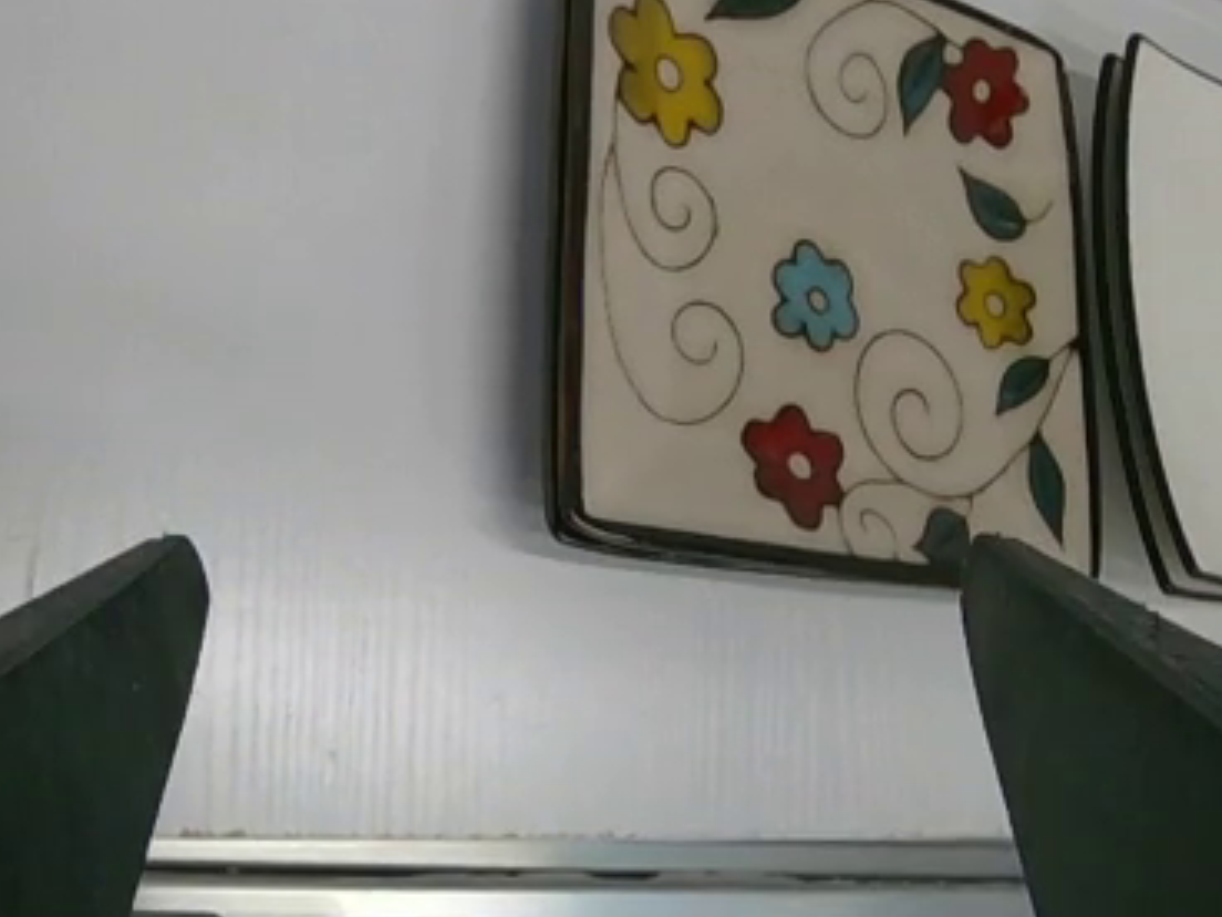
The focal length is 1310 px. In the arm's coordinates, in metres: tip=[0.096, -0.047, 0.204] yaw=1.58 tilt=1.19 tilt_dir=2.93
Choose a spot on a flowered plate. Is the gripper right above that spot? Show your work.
Flowered plate: pixel (811, 280)
Going straight down, the gripper lands at: (197, 651)
Offset right in the image ≈ 0.179 m
Offset up in the image ≈ 0.120 m
Image right, in the arm's axes = (cos(yaw), sin(yaw)) = (cos(1.58), sin(1.58)) = (-0.009, 1.000)
Image up, in the arm's axes = (-sin(yaw), cos(yaw)) = (-1.000, -0.009)
Move = offset right * image right + offset up * image up = 0.179 * (-0.009, 1.000) + 0.120 * (-1.000, -0.009) = (-0.122, 0.178) m
Target = tip + move = (0.096, -0.047) + (-0.122, 0.178) = (-0.026, 0.131) m
Distance to move = sqrt((-0.122)^2 + 0.178^2) = 0.216 m
Lined up (within 0.02 m)? 0.216 >= 0.02, so no
